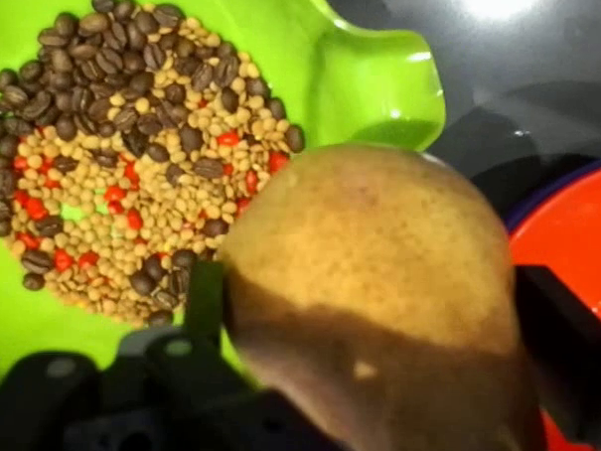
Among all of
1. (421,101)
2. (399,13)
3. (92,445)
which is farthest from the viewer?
(399,13)

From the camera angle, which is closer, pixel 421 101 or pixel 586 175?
pixel 421 101

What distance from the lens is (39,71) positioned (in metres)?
0.271

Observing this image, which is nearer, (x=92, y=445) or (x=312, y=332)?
(x=92, y=445)

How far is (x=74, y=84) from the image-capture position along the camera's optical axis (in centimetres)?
27.1

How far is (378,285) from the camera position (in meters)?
0.139

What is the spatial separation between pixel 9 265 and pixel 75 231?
0.095 feet

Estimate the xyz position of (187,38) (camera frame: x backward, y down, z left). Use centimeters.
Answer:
(-26.7, -6.9, 4.2)

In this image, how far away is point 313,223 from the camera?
5.84 inches

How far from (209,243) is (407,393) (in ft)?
0.533

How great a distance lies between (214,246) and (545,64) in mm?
159

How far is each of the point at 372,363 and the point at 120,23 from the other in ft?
0.599

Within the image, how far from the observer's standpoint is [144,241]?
0.959 ft

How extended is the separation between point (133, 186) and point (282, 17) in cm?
9.5

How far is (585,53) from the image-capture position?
316 mm

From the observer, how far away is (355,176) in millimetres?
155

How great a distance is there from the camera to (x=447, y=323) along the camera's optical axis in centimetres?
13.9

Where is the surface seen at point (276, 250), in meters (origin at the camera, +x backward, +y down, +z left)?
(-0.148, 0.005, 0.005)

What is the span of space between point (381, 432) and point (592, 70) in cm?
23.8

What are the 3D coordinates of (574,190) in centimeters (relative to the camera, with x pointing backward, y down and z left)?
(-26.9, -1.3, -9.7)

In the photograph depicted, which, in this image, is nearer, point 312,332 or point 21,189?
point 312,332

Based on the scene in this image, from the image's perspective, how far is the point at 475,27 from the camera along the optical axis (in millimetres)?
308

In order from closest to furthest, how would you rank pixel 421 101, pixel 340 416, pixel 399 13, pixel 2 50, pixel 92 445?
pixel 92 445
pixel 340 416
pixel 421 101
pixel 2 50
pixel 399 13
